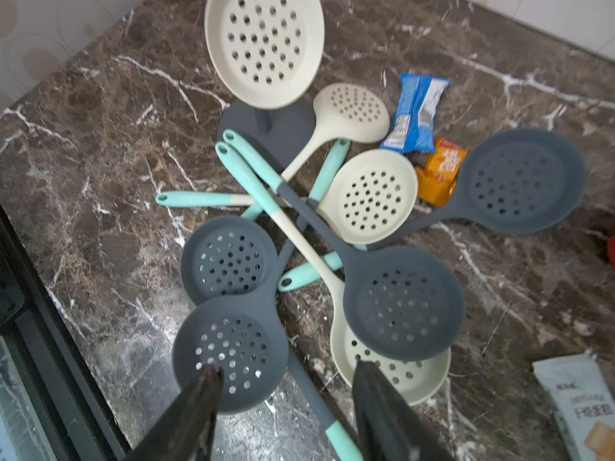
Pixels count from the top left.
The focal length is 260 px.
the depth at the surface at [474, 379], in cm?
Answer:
25.9 cm
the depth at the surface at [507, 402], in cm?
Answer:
25.3 cm
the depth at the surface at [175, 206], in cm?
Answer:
32.6 cm
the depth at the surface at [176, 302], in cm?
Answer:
29.7 cm
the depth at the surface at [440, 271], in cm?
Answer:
24.6 cm
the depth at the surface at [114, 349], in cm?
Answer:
28.2 cm
